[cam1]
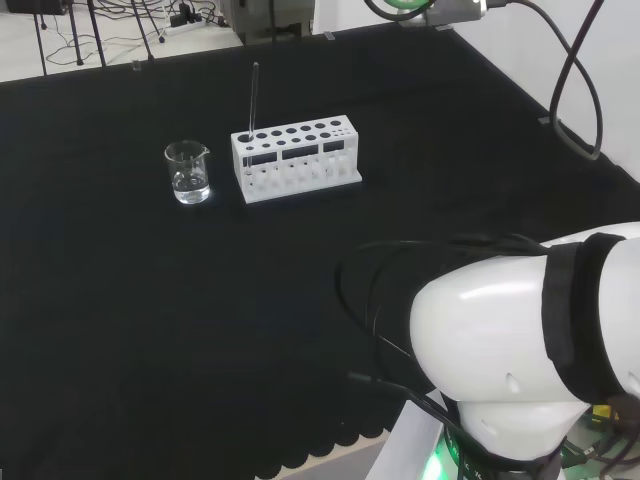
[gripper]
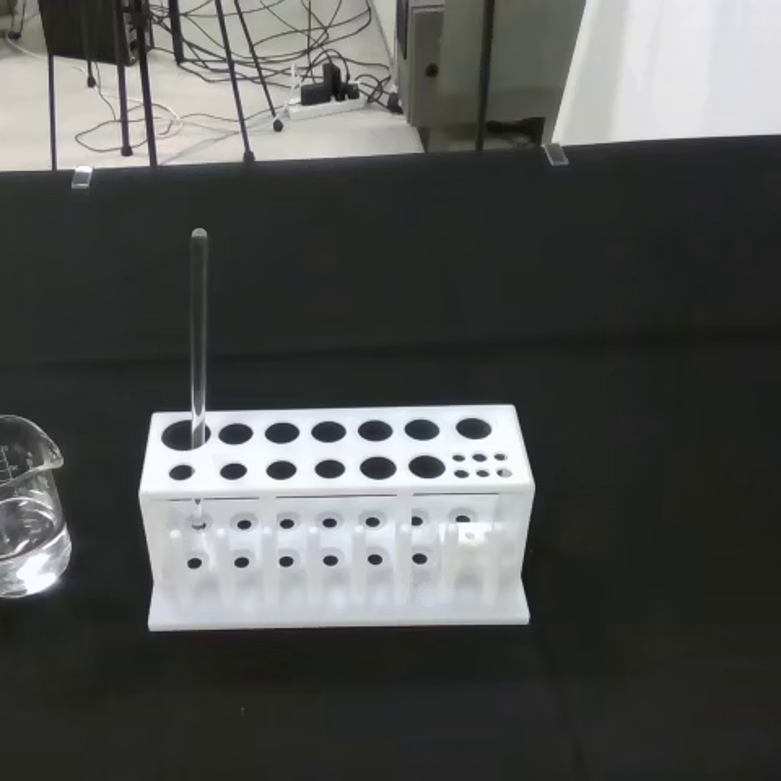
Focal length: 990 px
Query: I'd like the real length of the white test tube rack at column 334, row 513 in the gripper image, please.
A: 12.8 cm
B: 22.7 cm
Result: B: 22.7 cm
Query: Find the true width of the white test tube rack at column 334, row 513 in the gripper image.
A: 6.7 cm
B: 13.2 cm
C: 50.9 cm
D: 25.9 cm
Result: B: 13.2 cm
